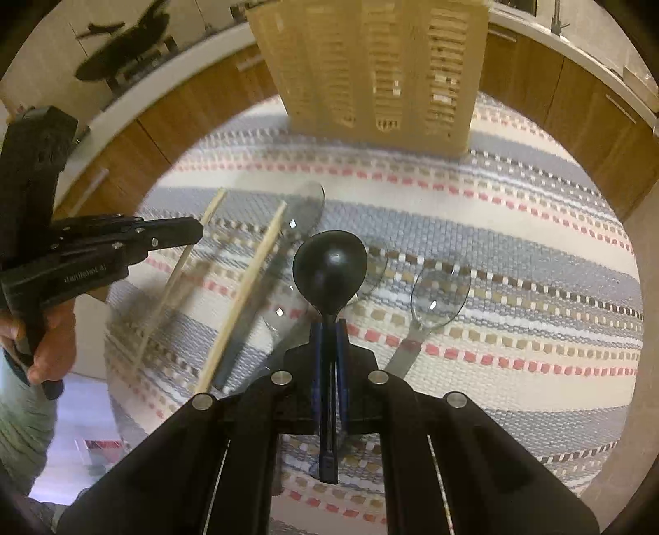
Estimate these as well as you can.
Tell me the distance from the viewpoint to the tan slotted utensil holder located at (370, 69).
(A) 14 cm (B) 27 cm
A
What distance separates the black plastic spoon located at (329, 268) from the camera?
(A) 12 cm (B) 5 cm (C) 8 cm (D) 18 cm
A
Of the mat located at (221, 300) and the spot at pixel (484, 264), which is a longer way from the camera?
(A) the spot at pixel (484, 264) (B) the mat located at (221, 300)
B
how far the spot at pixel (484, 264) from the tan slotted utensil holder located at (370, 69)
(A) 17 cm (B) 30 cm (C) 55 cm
A
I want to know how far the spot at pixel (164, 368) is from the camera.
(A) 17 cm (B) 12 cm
A
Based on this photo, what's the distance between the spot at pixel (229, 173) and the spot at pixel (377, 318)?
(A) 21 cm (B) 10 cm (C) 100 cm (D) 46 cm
A
